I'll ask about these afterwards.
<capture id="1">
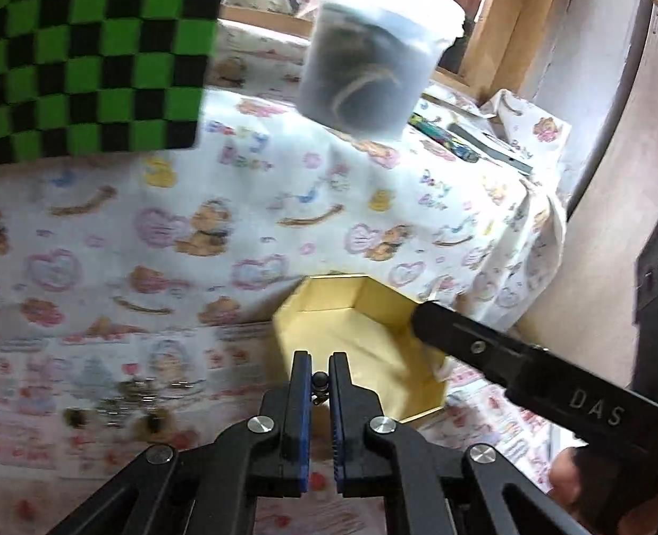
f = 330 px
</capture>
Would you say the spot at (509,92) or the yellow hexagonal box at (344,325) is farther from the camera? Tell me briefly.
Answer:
The spot at (509,92) is the more distant one.
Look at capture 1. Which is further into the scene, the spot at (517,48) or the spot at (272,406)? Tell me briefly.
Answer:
The spot at (517,48).
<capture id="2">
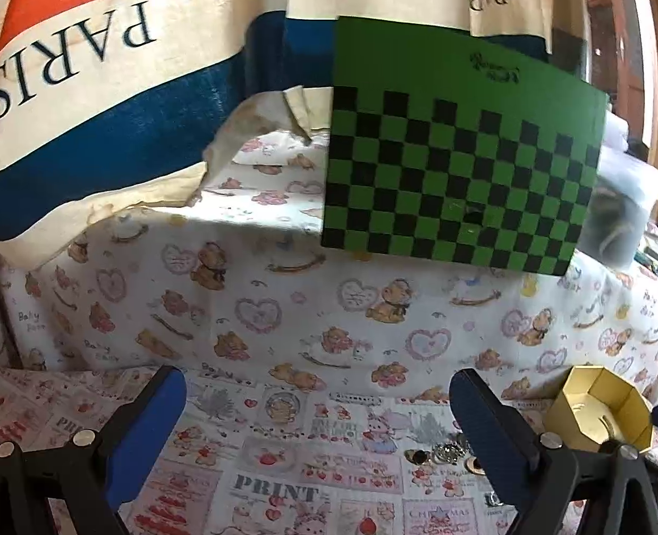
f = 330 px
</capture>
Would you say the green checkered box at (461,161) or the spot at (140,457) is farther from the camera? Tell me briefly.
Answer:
The green checkered box at (461,161) is deeper.
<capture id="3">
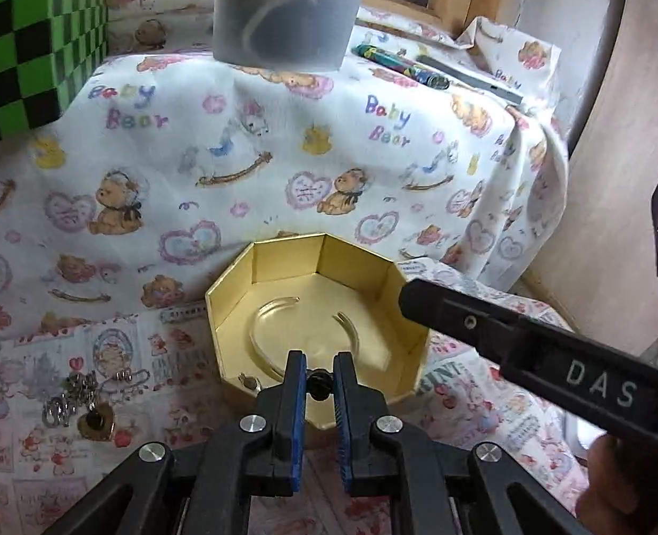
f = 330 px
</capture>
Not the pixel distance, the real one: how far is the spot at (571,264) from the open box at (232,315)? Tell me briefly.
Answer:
approx 0.344 m
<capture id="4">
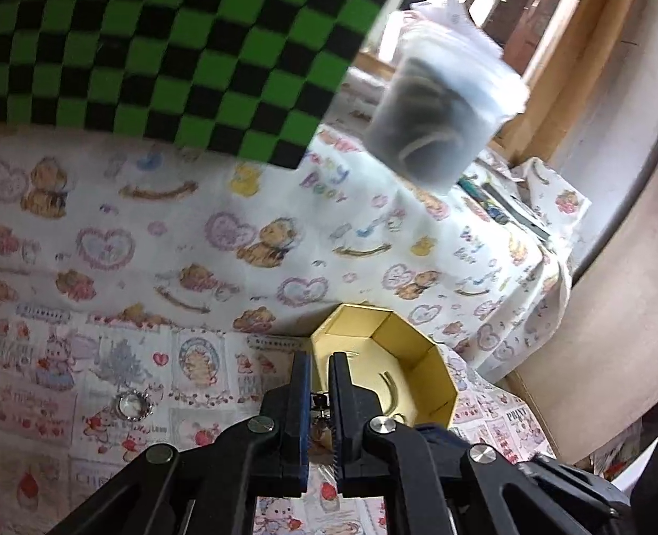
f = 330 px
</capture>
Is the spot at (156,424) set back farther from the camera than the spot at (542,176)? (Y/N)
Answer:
N
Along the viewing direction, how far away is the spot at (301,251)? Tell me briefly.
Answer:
Roughly 0.199 m.
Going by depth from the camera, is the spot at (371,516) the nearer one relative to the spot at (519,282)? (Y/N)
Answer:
Y
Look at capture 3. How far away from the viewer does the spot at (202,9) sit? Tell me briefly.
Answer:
Its depth is about 0.162 m.
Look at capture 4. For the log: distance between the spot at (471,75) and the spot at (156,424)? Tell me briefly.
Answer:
I get 0.277 m.
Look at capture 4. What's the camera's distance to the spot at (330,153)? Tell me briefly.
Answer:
Somewhere near 0.173 m.
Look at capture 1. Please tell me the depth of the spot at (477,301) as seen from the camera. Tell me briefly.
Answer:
It's about 0.341 m away.
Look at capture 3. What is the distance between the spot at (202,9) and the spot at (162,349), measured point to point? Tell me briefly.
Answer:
I'd say 0.231 m.
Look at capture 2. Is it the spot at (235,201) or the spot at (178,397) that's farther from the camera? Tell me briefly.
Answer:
The spot at (235,201) lies farther out.
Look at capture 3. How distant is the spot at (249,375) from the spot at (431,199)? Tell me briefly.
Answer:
I'd say 0.176 m.
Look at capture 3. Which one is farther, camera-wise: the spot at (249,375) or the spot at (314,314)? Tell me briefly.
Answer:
That's the spot at (314,314).
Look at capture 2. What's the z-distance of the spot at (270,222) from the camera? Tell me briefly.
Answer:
Depth: 0.218 m.
